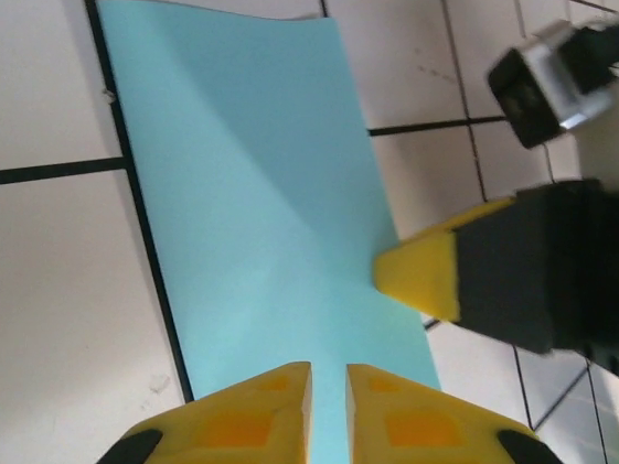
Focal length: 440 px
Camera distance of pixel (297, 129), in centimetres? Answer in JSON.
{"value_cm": 17.9}
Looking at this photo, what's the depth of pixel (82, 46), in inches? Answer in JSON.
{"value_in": 5.2}
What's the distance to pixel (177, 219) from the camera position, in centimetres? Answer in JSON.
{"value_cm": 14.6}
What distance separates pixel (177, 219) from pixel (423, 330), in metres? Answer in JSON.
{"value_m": 0.134}
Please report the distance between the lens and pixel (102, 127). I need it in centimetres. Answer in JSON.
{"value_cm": 13.4}
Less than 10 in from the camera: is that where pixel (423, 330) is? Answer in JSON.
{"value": true}
